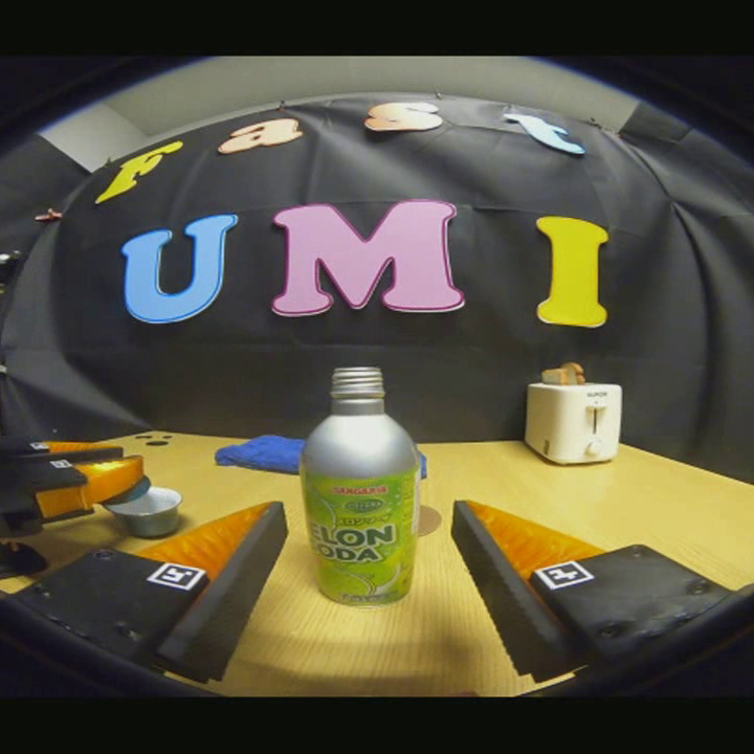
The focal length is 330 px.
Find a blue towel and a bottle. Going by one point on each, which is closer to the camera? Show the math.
Blue towel: pixel (267, 453), depth ≈ 53.6 cm
Bottle: pixel (360, 467), depth ≈ 16.0 cm
Compare the depths: 16.0 < 53.6
Closer: bottle
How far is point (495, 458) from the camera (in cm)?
55.8
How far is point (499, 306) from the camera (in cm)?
59.5
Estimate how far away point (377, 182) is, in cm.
56.3
